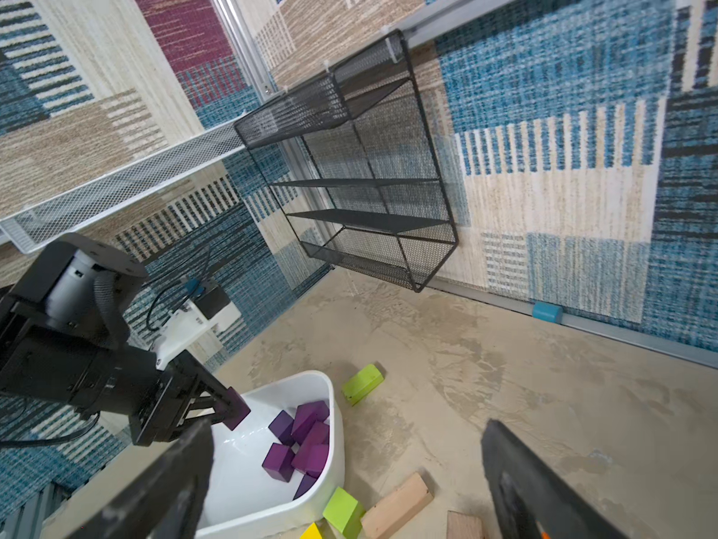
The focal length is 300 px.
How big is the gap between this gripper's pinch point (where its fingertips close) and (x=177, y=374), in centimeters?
25.2

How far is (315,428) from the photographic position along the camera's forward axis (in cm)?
41.9

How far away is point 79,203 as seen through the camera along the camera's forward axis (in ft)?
1.55

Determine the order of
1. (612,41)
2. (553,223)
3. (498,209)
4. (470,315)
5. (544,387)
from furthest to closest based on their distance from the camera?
(470,315) → (498,209) → (553,223) → (544,387) → (612,41)

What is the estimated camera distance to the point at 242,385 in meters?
0.57

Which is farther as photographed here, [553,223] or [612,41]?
[553,223]

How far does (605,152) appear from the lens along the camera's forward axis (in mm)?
328

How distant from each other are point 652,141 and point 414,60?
0.912ft

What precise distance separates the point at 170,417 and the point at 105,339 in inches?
3.39

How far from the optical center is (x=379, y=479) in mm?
354

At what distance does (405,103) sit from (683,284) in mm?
396

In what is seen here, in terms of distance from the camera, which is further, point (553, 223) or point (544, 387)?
point (553, 223)

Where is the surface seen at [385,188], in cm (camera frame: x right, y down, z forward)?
(5.0, -14.8, 59.2)

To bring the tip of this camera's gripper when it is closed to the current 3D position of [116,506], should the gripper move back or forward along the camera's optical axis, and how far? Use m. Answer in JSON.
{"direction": "back", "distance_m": 0.033}

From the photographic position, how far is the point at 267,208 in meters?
0.73

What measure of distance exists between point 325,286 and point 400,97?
1.390 ft

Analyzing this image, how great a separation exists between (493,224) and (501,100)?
0.538 ft

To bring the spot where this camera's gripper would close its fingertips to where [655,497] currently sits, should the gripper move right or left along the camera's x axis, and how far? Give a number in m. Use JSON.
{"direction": "right", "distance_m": 0.252}

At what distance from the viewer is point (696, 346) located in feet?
1.19

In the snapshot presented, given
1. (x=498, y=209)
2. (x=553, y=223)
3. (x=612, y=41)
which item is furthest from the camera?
(x=498, y=209)

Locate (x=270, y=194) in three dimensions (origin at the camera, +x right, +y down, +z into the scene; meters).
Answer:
(-0.217, -0.172, 0.731)

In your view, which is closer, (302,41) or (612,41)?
(612,41)

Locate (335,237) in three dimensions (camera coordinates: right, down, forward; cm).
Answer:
(-6.1, -7.5, 75.6)

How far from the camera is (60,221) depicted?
0.46 metres

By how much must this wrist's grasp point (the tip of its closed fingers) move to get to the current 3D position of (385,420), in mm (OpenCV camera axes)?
(38, 139, 314)

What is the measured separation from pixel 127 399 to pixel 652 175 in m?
0.54

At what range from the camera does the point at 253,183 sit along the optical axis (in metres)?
0.70
